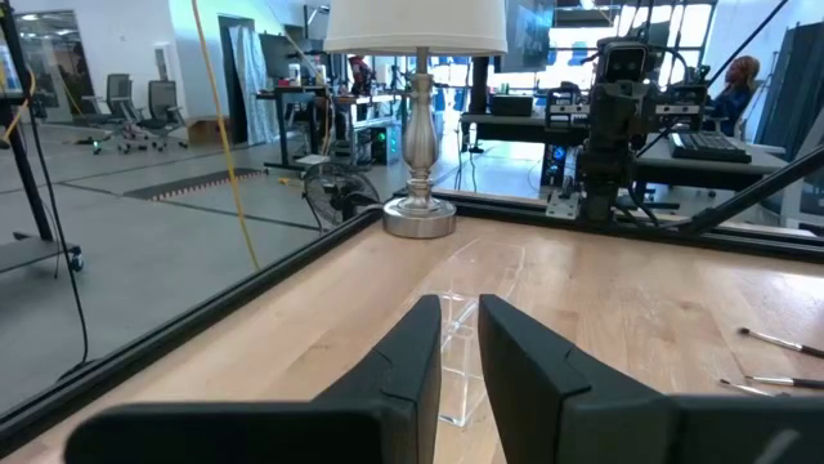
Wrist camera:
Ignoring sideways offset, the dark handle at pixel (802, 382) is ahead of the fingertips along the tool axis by 7.8 inches.
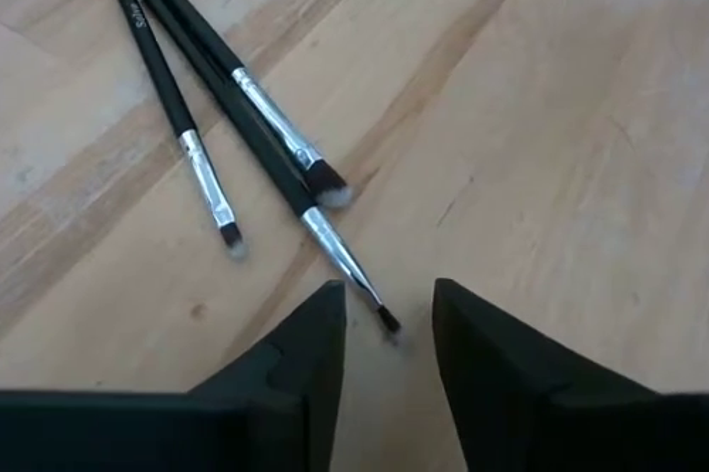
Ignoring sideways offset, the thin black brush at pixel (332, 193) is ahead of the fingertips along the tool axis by 0.2 inches.
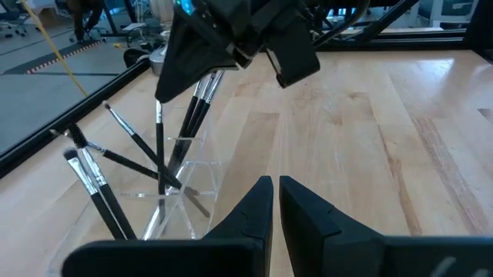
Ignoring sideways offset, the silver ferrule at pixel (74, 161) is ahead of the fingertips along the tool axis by 2.5 inches.
